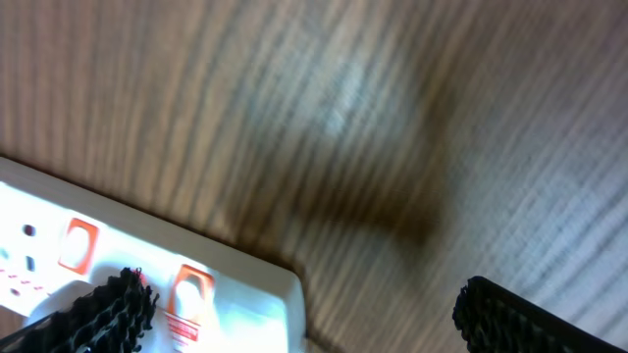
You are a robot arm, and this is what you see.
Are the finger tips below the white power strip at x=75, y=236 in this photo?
Yes.

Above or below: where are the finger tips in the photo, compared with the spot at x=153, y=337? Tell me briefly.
In the photo, the finger tips are above the spot at x=153, y=337.

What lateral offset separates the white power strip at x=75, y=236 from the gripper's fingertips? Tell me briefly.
Estimate: 0.098 meters left.

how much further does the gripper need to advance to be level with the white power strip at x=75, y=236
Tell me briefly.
Roughly 0.036 meters ahead of the tips.

